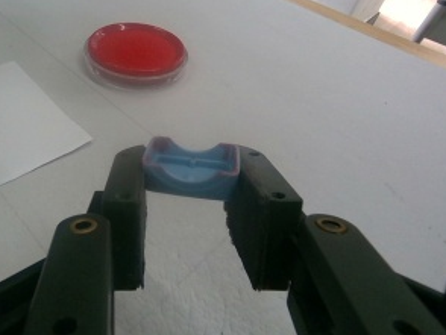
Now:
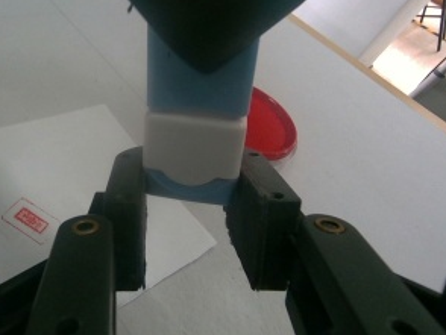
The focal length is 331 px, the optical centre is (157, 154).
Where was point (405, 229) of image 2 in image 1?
[297, 116]
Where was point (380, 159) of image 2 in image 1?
[287, 68]
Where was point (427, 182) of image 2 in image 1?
[336, 79]
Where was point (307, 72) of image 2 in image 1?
[226, 10]
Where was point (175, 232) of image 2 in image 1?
[59, 137]
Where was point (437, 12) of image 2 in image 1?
out of view
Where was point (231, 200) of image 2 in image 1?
on the gripper
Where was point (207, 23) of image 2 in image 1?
out of view
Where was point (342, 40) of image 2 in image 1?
out of view
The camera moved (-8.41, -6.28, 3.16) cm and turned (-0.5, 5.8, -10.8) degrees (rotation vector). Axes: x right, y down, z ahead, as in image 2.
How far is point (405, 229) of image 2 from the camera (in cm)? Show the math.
Same point in image 1: (297, 116)
Lens distortion: small
With the camera's turn undone = (297, 116) rotated by (0.5, -5.8, 10.8) degrees = (264, 137)
Parallax in x = 264 - 405 = -141 px
Pixels from centre = 264 - 157 = 107 px
Depth = (focal length × move right - pixels from centre × move ahead) / parallax = (331 × (-8.41) - 107 × 3.16) / (-141) = (-2783.71 - 338.12) / (-141) = -3121.83 / (-141) = 22.1 cm
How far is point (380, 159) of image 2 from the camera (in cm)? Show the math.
Same point in image 1: (287, 68)
Lens distortion: small
With the camera's turn undone = (287, 68) rotated by (0.5, -5.8, 10.8) degrees = (263, 90)
Parallax in x = 263 - 380 = -117 px
Pixels from centre = 263 - 157 = 106 px
Depth = (focal length × move right - pixels from centre × move ahead) / parallax = (331 × (-8.41) - 106 × 3.16) / (-117) = (-2783.71 - 334.96) / (-117) = -3118.67 / (-117) = 26.7 cm
